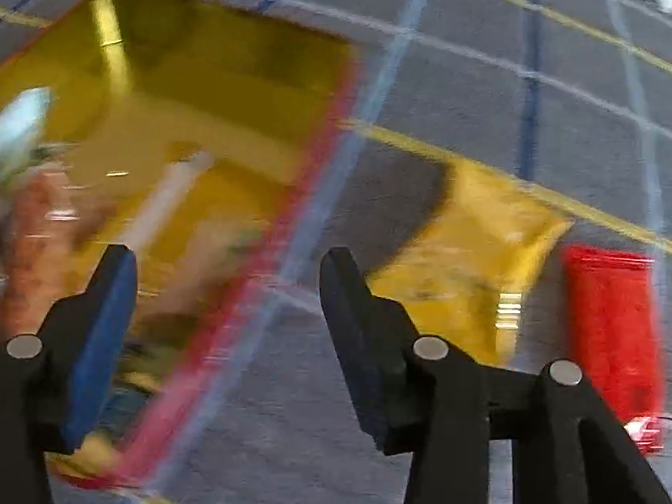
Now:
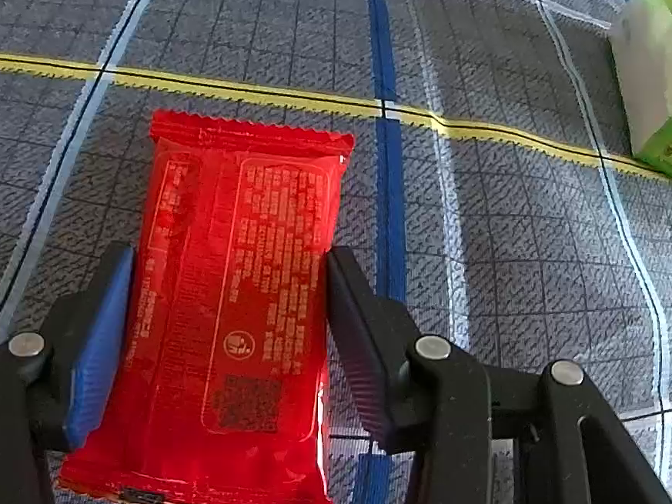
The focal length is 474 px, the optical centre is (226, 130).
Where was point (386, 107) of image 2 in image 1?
out of view
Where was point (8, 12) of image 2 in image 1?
[586, 173]
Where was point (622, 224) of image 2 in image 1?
out of view
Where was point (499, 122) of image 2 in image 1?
out of view
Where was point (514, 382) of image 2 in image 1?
on the gripper
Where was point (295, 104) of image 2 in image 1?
out of view
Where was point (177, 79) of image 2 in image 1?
out of view
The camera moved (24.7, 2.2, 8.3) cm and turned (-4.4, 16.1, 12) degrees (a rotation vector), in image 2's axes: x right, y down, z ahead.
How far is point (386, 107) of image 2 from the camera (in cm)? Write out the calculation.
In image 1: out of view, so can't triangulate
Depth by eye ≈ 16.4 cm
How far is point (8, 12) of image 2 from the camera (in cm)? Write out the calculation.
In image 1: (586, 173)
Lens distortion: too large to triangulate
Depth by eye ≈ 19.6 cm
